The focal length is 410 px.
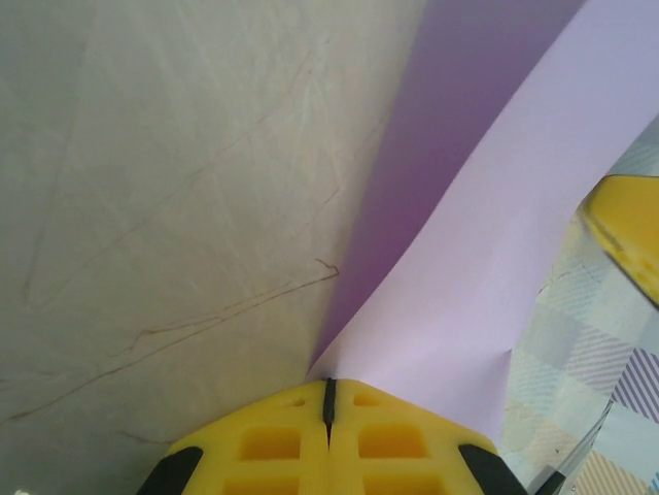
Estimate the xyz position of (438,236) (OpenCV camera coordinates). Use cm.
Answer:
(2.6, -0.3, 9.3)

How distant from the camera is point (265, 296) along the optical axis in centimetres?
7.0

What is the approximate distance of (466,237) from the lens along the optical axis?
0.10 m

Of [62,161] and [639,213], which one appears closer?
[62,161]

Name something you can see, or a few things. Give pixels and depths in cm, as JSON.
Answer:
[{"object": "paper", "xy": [474, 237], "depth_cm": 10.4}]

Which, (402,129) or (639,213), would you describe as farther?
(639,213)

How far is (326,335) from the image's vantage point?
0.08 meters

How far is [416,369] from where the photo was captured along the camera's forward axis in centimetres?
11.0

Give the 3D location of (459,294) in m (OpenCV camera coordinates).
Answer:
(0.037, 0.012, 0.111)

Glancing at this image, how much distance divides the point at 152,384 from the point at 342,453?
0.106ft

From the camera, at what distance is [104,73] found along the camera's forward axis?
48mm

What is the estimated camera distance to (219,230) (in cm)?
6.4

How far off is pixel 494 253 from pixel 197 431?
8.8cm

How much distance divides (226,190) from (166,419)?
4.1 cm

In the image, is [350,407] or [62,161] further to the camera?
[350,407]

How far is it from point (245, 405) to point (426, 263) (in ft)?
0.17

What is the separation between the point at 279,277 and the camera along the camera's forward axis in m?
0.07

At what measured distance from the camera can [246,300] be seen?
0.227 ft
